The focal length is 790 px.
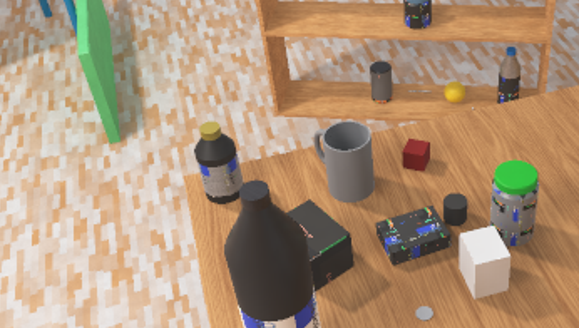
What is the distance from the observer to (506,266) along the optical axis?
1.02m

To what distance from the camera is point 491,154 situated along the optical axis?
126.5 centimetres

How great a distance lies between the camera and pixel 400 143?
131.6 centimetres

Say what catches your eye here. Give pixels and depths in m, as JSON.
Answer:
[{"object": "cylinder", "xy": [456, 210], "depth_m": 1.135}, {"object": "jar", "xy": [514, 201], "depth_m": 1.046}, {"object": "bottle", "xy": [276, 295], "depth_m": 0.848}, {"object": "mug", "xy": [347, 166], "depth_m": 1.175}]

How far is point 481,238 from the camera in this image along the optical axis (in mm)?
1038

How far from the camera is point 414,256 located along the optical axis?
1.11 metres

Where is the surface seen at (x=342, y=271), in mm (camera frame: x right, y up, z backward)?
(75, -152, -1113)

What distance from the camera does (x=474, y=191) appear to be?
47.49 inches

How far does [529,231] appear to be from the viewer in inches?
42.99

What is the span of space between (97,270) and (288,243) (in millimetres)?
1382

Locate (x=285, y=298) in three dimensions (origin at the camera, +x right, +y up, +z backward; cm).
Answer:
(-0.3, -14.4, -85.6)

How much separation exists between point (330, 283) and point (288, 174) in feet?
0.80

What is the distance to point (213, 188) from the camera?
1.24 metres

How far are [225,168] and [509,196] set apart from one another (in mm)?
429
